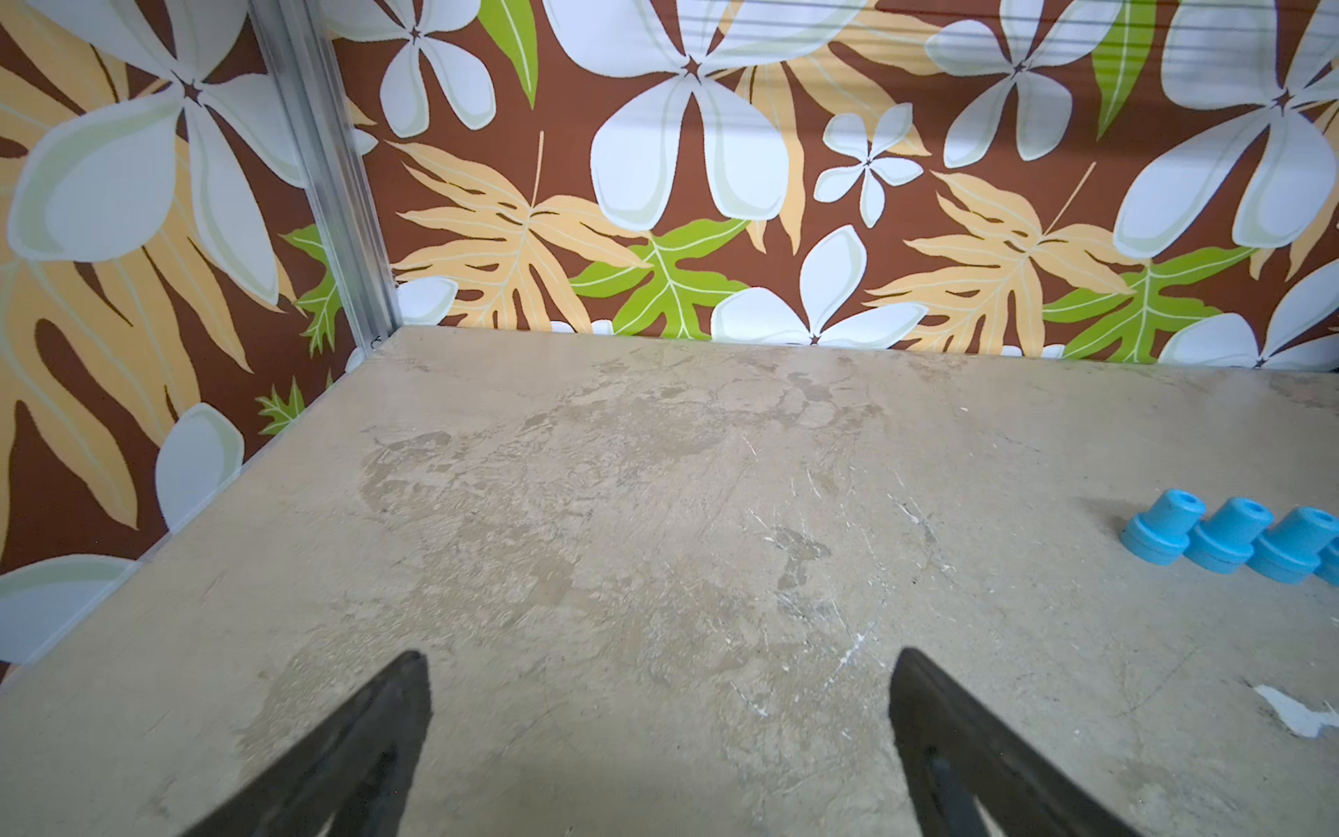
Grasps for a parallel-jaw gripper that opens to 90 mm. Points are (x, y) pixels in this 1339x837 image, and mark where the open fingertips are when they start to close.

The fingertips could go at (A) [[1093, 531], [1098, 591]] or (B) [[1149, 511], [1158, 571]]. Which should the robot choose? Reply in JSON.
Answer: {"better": "B", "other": "misses"}

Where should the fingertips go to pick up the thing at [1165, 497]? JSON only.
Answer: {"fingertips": [[1110, 518], [1199, 561]]}

